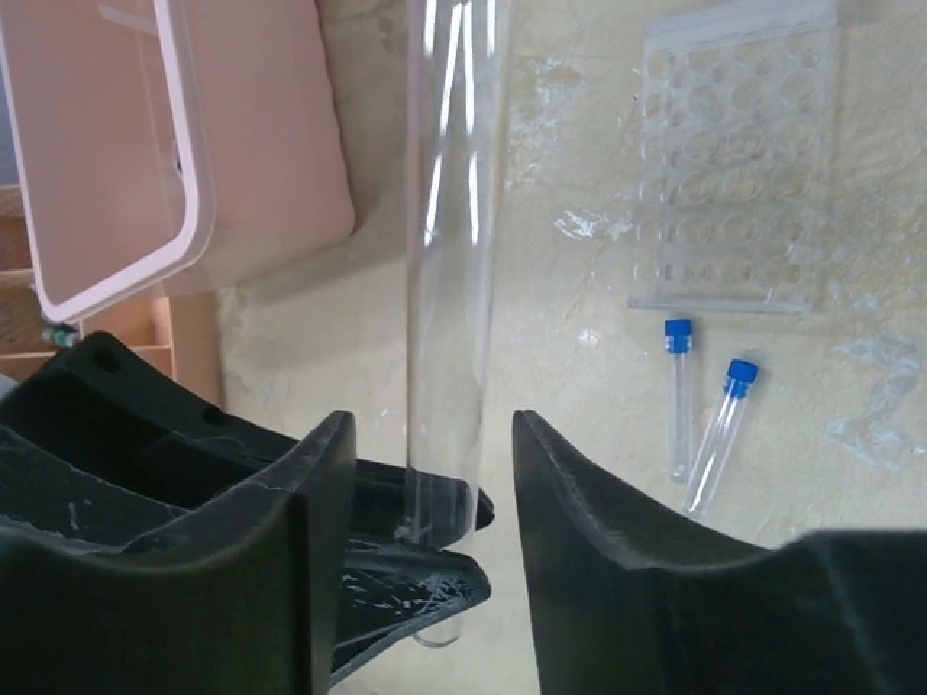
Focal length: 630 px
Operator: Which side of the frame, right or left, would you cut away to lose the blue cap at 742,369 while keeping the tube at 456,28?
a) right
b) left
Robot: a
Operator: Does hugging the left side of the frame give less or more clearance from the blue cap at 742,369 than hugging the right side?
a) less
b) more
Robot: b
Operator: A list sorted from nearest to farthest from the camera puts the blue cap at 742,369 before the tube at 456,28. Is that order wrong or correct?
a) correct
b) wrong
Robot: b
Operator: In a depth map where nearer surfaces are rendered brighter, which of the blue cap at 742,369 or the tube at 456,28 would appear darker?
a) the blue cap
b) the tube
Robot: a
